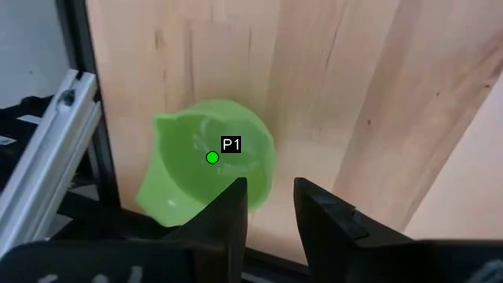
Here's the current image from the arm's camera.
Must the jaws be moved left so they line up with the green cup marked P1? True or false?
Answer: True.
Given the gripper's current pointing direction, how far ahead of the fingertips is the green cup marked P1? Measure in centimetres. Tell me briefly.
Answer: 3.6 centimetres from the fingertips.
